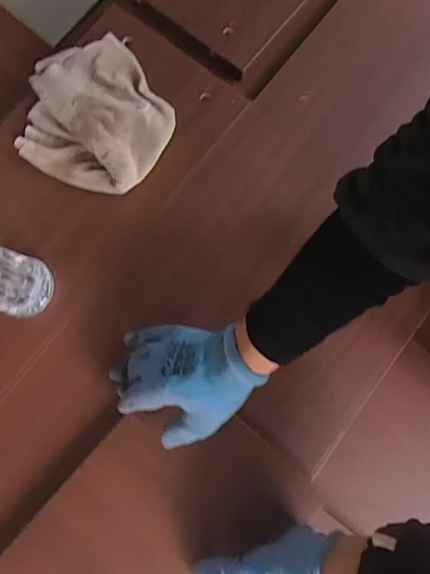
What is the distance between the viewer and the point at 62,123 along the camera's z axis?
0.550m

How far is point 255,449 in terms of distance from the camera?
495mm

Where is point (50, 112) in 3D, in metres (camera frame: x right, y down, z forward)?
(-0.203, -0.216, 0.554)

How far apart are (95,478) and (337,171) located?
1.469 feet

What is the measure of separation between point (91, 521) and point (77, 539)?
0.020 m

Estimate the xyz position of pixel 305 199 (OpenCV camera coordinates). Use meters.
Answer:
(0.110, -0.107, 0.545)

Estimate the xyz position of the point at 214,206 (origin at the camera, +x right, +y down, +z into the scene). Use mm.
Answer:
(0, -98, 549)

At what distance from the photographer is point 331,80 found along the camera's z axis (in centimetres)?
57.3

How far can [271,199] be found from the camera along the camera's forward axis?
54.8 cm

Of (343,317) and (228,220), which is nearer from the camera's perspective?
(343,317)

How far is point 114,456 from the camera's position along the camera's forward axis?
0.490 m

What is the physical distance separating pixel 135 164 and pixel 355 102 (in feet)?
0.944

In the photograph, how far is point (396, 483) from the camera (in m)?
0.614

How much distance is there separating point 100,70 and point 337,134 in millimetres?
309

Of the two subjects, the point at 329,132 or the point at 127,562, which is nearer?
the point at 127,562

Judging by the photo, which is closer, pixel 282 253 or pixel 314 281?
pixel 314 281

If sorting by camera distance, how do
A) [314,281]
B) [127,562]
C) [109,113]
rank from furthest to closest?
1. [109,113]
2. [127,562]
3. [314,281]

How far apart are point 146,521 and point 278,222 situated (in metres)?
0.368

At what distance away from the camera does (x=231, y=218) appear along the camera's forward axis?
1.797 feet

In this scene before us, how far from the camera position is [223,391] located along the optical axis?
411 mm

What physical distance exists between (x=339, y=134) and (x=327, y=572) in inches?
18.30

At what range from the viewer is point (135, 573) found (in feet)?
1.533

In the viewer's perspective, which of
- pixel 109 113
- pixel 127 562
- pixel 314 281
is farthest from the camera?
pixel 109 113
